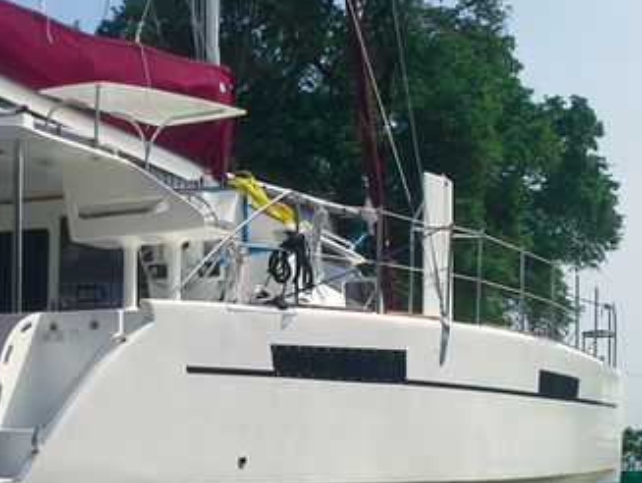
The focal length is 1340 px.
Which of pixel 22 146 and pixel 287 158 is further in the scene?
pixel 287 158

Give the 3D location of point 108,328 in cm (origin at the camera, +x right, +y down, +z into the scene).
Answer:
(-101, 41, 628)

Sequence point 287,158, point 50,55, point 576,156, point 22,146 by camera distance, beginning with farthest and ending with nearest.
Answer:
1. point 576,156
2. point 287,158
3. point 50,55
4. point 22,146

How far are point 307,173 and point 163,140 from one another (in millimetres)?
16846

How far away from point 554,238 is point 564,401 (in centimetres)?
2728

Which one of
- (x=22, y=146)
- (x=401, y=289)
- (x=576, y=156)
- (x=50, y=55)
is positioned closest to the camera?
(x=22, y=146)

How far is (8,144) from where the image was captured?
6784mm

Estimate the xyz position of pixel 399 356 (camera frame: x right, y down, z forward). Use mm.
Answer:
(456, 675, 7904)

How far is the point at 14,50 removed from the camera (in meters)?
8.12

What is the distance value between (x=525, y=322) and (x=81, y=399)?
16.0 feet

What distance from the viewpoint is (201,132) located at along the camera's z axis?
399 inches

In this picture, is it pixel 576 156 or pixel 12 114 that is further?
pixel 576 156

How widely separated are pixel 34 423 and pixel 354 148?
20.5 meters

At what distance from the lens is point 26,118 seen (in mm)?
6672

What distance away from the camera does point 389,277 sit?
10.2 m

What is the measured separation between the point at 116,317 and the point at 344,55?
860 inches

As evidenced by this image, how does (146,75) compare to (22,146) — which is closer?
(22,146)

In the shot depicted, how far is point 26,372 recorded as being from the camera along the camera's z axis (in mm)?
6205

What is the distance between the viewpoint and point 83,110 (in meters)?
9.06

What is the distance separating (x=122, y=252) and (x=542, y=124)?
25225 mm

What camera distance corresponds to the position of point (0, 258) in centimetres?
840

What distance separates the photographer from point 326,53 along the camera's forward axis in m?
28.0

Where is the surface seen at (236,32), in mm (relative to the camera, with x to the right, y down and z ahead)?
(-1773, -4327, 28119)
